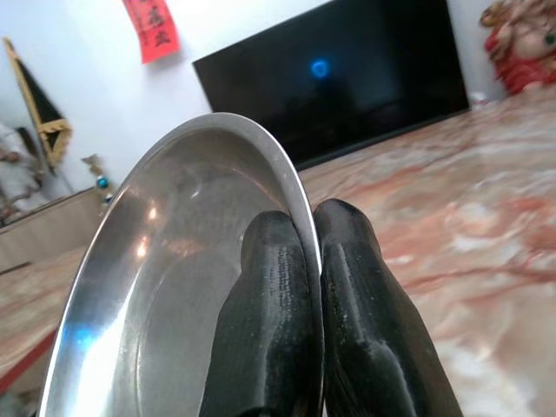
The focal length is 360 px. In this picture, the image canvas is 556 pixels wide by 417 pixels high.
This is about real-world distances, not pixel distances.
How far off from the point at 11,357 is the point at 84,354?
1.789ft

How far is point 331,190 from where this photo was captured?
0.76 metres

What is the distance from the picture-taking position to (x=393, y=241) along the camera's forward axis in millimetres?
453

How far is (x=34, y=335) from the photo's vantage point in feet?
2.07

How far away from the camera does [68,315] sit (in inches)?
7.70

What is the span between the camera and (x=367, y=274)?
0.07 m

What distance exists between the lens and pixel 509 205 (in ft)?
1.39

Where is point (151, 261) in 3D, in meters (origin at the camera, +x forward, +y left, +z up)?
(0.200, 0.074, -0.030)

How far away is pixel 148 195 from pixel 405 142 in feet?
2.71

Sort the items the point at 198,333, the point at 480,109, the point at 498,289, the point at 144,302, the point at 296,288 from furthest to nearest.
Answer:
the point at 480,109
the point at 498,289
the point at 144,302
the point at 198,333
the point at 296,288

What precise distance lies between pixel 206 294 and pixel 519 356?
0.22 m

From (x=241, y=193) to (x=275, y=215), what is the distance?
0.07m

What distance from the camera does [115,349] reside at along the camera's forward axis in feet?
0.63

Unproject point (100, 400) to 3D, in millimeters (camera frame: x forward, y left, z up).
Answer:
(181, 93, -99)

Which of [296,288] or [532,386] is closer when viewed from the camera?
[296,288]

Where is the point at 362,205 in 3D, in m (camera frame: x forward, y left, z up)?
(0.610, -0.143, 0.005)

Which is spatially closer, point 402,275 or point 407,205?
point 402,275

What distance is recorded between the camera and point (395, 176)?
68.6 cm

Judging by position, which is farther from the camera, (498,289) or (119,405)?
(498,289)

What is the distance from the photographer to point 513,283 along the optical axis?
30.4 centimetres

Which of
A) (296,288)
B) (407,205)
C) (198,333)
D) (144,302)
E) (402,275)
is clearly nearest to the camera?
(296,288)

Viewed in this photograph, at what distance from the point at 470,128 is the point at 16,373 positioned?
3.262ft

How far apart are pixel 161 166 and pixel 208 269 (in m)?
0.06
